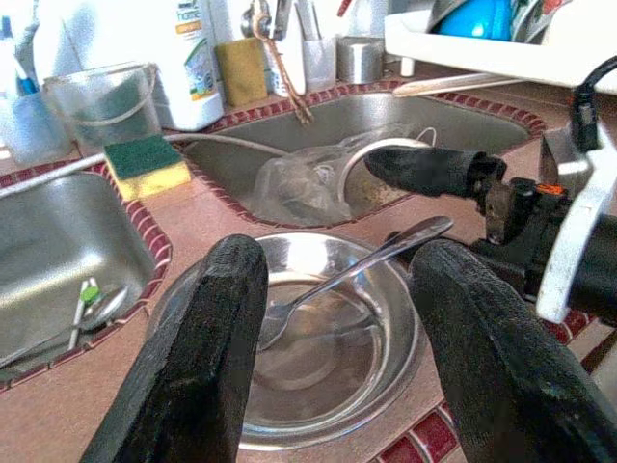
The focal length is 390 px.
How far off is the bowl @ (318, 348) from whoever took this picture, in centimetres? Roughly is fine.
It's roughly 22 centimetres from the lens.
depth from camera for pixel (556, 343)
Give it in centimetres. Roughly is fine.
6 centimetres from the camera.
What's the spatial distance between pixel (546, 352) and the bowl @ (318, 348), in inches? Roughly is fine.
Just about 7 inches.
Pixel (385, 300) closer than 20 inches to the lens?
yes
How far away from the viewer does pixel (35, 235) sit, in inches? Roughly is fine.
It's 18 inches away.
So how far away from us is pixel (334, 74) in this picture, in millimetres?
About 661 millimetres.
